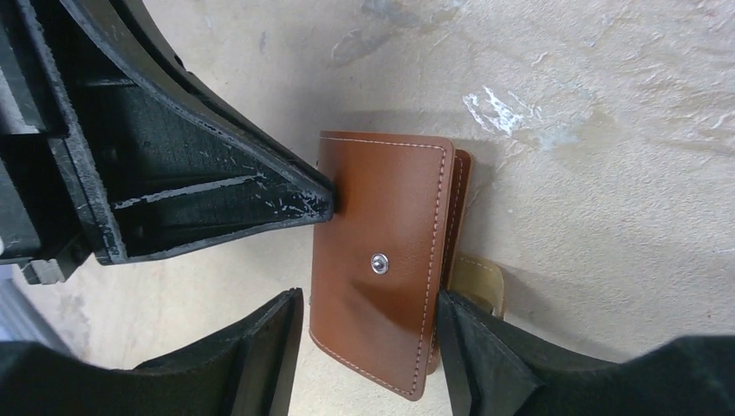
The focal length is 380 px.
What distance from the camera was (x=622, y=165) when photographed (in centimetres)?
12.7

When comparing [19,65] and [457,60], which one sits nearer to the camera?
[19,65]

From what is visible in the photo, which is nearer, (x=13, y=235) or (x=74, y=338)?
(x=13, y=235)

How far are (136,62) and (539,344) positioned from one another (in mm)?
132

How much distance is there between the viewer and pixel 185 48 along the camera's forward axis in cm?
25.0

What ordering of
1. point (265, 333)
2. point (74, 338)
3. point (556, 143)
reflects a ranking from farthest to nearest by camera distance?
1. point (74, 338)
2. point (556, 143)
3. point (265, 333)

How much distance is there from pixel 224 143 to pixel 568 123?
0.124 m

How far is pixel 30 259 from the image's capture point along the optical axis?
0.111 metres

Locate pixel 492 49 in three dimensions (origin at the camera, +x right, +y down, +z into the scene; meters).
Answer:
(0.046, -0.064, 0.146)

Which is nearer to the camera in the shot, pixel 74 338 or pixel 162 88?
pixel 162 88

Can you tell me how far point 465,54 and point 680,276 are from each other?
0.111m

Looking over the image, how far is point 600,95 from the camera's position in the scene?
0.421 feet

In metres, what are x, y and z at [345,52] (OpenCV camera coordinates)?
(-0.014, -0.078, 0.182)

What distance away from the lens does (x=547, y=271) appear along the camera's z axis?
14.5 centimetres

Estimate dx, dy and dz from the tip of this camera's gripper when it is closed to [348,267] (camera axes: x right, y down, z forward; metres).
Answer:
(-0.009, -0.003, 0.017)

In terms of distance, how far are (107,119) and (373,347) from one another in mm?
129

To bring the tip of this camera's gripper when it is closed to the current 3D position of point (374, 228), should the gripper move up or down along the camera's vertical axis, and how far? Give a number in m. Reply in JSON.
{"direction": "up", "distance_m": 0.020}

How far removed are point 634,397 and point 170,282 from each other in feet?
1.064

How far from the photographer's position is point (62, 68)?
10.4 centimetres

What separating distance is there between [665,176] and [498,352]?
94 millimetres

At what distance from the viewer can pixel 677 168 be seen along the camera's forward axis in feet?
0.392

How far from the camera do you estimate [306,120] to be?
7.90 inches

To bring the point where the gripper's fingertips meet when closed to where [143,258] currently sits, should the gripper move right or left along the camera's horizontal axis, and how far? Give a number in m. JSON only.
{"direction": "left", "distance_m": 0.081}

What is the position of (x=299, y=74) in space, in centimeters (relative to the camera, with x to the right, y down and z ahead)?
(-4.0, -7.4, 19.9)

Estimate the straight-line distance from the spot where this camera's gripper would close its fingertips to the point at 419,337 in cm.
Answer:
2.9

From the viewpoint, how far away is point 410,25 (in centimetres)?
16.2

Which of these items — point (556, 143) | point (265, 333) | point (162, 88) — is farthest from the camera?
point (556, 143)
